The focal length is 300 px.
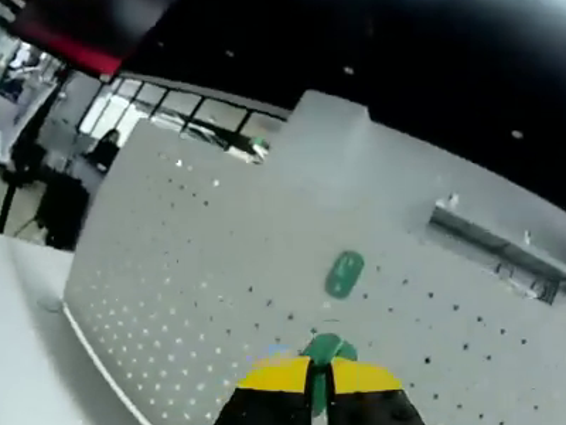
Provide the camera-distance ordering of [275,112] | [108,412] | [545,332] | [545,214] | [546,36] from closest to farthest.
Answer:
[545,332], [108,412], [546,36], [545,214], [275,112]

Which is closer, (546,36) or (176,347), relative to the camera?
(176,347)

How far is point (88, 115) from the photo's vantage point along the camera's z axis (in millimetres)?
4336

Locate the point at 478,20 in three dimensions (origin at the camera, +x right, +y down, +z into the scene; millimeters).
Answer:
(1179, -1235, 1293)

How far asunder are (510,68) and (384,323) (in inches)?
85.54

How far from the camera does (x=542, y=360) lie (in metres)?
0.168

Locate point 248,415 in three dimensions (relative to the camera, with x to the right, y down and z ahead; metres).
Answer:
(-0.011, 0.053, 0.065)

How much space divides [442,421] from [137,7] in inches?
38.92

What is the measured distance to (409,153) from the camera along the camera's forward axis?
2.753 meters

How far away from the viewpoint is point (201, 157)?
1.211 ft

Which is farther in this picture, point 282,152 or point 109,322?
point 282,152

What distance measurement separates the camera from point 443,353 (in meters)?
0.210

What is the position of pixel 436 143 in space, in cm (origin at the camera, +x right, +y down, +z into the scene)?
(152.5, -70.6, 267.8)

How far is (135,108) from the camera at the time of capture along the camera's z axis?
16.157ft

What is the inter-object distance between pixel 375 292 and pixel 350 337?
47 millimetres

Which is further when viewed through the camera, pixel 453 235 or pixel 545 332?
pixel 453 235

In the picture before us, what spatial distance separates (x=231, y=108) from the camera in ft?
14.065

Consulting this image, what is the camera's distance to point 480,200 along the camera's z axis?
2359 millimetres

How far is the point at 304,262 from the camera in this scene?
282 mm

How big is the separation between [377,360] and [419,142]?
294.6 cm

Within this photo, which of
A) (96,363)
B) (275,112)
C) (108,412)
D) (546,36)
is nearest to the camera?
(108,412)

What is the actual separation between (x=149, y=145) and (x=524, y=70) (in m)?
2.213

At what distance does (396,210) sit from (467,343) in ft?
8.585
